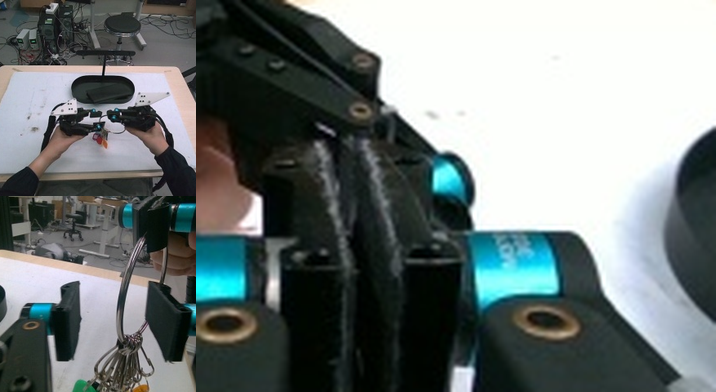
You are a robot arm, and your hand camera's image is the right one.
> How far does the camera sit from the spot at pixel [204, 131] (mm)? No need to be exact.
213 millimeters.
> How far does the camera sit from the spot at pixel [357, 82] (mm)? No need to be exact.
188 millimeters.
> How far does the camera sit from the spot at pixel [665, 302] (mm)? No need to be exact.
348 millimeters.
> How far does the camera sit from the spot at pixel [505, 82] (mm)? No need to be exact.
493 millimeters.
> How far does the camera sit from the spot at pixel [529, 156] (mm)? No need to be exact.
432 millimeters.
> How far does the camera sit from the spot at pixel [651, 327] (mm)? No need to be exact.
336 millimeters.
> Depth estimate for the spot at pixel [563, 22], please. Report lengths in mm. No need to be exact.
552 millimeters.
